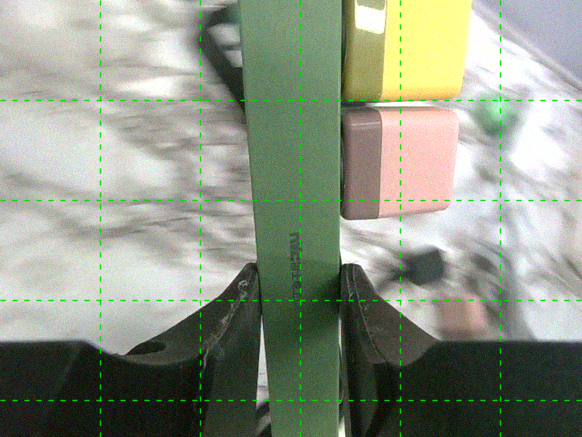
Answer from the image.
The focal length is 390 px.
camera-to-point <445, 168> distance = 5.8 inches
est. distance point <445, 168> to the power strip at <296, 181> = 2.5 inches
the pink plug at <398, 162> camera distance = 5.6 inches
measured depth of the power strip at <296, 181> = 4.9 inches
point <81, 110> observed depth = 10.7 inches
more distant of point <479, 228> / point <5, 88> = point <479, 228>
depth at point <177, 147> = 11.8 inches
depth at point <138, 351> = 2.8 inches
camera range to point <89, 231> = 10.3 inches
